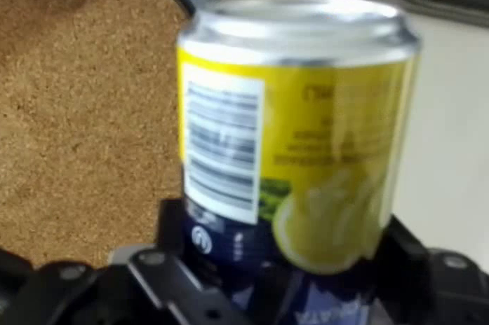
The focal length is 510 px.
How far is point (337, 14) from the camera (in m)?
0.114
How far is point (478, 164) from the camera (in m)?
0.312
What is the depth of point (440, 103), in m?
0.303
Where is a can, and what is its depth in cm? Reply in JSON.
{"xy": [298, 63], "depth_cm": 10.2}
